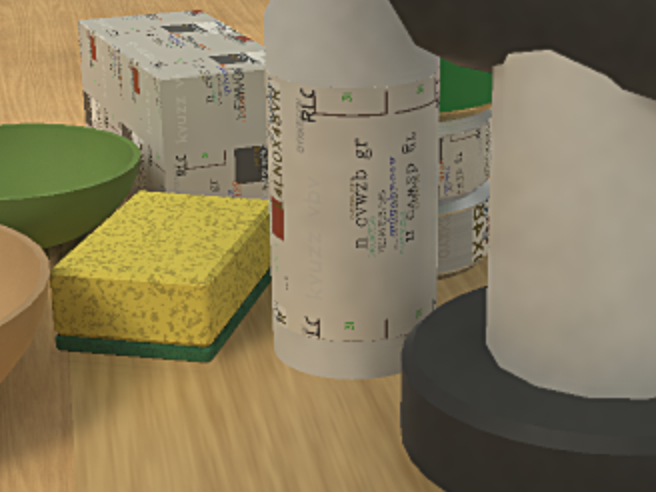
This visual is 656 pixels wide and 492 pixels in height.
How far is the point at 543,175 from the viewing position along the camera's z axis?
1.457ft

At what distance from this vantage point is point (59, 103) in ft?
3.012

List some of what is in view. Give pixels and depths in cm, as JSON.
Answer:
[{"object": "box", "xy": [181, 101], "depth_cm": 68.7}]

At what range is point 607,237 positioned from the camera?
441 mm

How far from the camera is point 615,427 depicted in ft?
1.447

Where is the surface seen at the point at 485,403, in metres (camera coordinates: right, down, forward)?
(0.047, 0.047, 0.458)

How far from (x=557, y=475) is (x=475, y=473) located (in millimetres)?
28

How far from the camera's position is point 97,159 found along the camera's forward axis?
731mm

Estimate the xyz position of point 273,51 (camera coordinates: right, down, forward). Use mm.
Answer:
(-18, -67, 530)

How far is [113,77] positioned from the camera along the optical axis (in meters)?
0.747

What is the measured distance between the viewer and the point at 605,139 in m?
0.430

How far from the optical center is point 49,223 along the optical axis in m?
0.652
